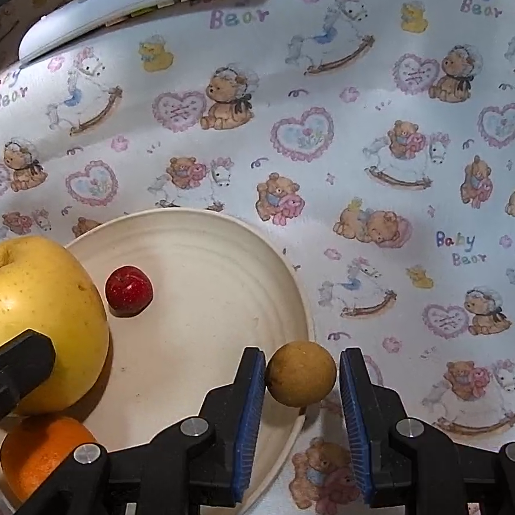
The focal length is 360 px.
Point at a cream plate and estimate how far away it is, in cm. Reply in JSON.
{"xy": [227, 294], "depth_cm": 18.9}
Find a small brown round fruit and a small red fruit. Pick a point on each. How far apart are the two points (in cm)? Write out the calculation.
Small brown round fruit: at (302, 371), depth ≈ 11.4 cm
Small red fruit: at (128, 291), depth ≈ 18.0 cm
Offset across the image ≈ 9.7 cm
Depth offset = 18.0 - 11.4 = 6.6 cm
Total distance = sqrt(offset across the image^2 + depth offset^2) = sqrt(9.7^2 + 6.6^2) = 11.7 cm
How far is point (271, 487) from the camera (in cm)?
12.8
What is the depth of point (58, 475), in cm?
5.2
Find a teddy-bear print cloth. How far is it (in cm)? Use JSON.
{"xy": [407, 132], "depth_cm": 19.8}
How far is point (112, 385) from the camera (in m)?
0.159
